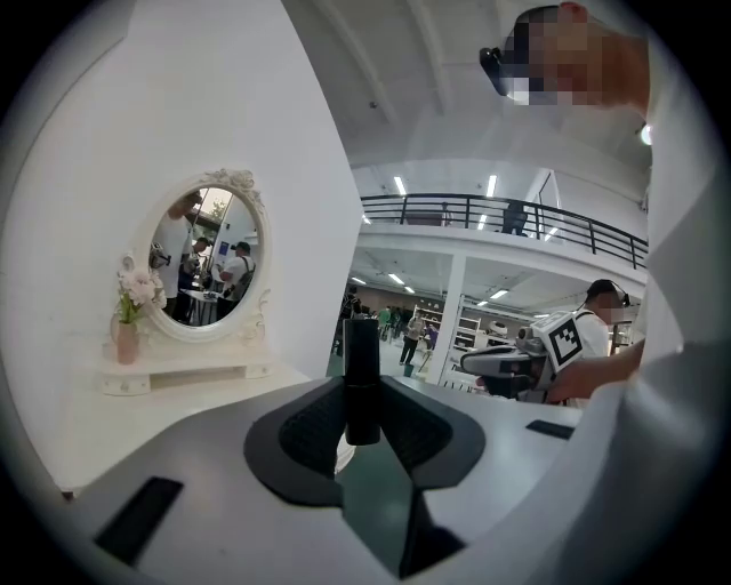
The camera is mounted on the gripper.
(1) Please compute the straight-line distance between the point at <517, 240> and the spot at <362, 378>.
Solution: 137.4 in
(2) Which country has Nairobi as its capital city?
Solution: Kenya
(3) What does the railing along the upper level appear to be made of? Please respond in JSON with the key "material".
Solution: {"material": "metal"}
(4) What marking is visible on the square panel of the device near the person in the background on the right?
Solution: The panel bears a blocky black-and-white marker resembling a square code.
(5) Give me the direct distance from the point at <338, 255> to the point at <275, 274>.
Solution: 22.3 in
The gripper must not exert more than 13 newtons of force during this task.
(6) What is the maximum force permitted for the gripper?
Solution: 13 newtons
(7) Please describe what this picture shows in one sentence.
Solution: A wide-angle view shows a white dressing table with an oval mirror and a vase of flowers on the left, with several people in a large two-level indoor space on the right.
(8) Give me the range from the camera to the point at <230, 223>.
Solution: 23.0 in
